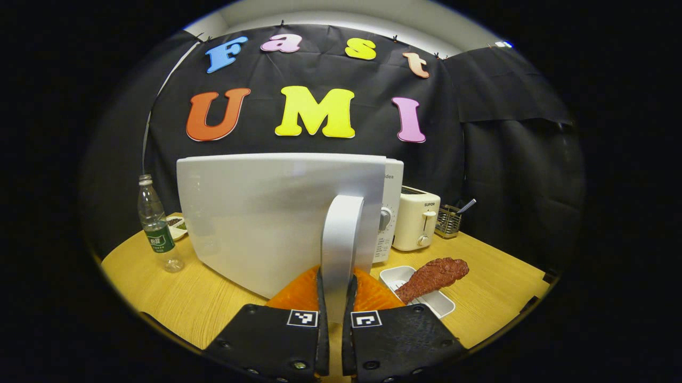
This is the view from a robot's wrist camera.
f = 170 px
[request] How far is it from the white microwave door located at <256, 217> over to the cream toaster located at <416, 220>? Roughly is fine.
[reply] I'd say 34 cm.
[request] Find the depth of the small white tray located at <443, 304>. Roughly is fine.
[reply] It's 16 cm away.
[request] Out of the white microwave door located at <256, 217> and the cream toaster located at <416, 220>, which is closer in?
[reply] The closer one is the white microwave door.
[request] Can you estimate how far the small white tray located at <443, 304> is from point <324, 114>? Roughly is fine.
[reply] It comes to 78 cm.
[request] I want to know how far point <324, 114> is from the camera. Roughly is fine.
[reply] It's about 66 cm away.
[request] Which is further into the scene, point <308, 285> or point <414, 73>?
[reply] Point <414, 73>.
[request] Say the depth of point <366, 130>. Roughly is fine.
[reply] 70 cm or so.
[request] Are the camera and point <292, 235> separated by more than 30 cm? (Y/N)
[reply] N.
